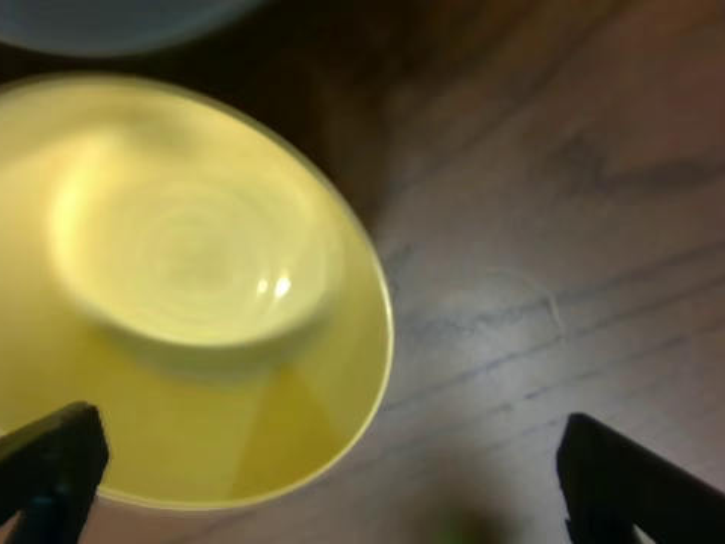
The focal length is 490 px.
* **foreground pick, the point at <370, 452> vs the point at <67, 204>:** The point at <67, 204>
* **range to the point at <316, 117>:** 131mm
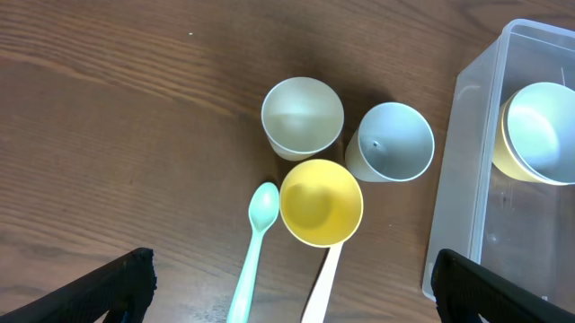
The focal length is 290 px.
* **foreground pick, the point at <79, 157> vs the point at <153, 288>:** The point at <153, 288>
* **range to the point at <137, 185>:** 326mm
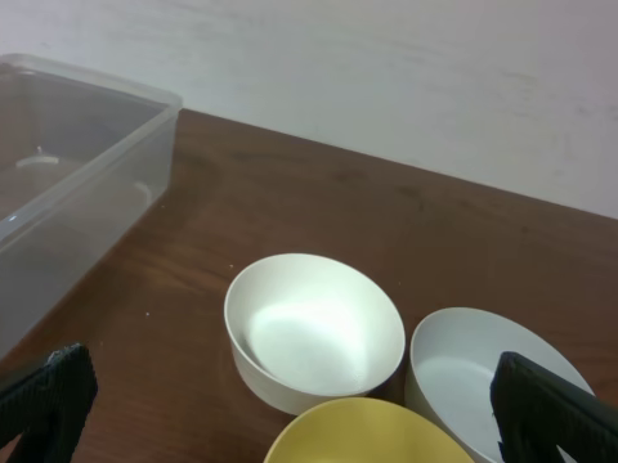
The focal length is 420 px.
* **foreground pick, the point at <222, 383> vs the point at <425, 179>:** The point at <222, 383>
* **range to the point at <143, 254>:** 350mm
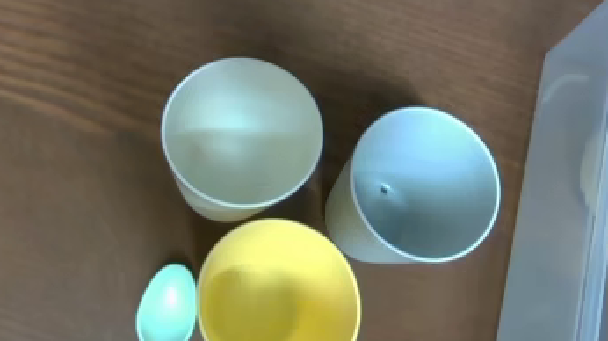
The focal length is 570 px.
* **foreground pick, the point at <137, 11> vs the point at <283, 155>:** The point at <283, 155>
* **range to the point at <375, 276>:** 358mm
